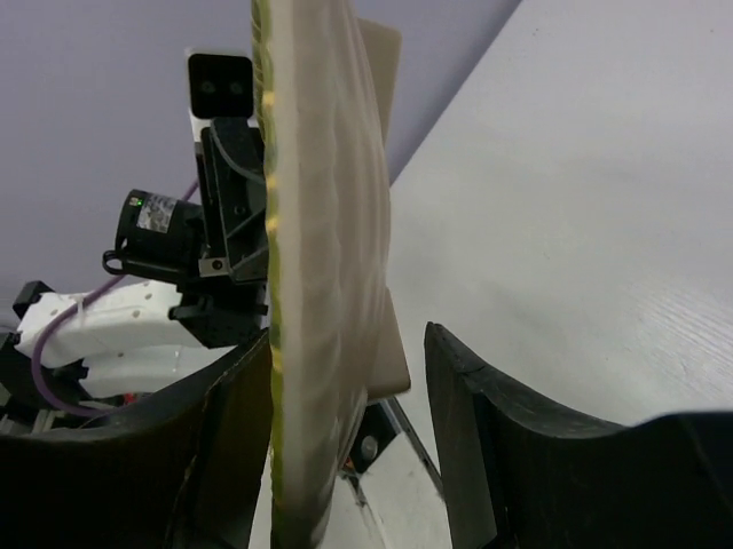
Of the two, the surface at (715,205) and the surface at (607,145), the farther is the surface at (607,145).
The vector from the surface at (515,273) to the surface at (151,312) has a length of 36.4 cm.
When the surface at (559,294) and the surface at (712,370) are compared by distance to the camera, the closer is the surface at (712,370).
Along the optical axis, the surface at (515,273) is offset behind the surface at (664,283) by 12.2 cm.
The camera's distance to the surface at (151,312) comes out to 39.8 cm.
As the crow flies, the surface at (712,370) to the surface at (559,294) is 14.3 cm.
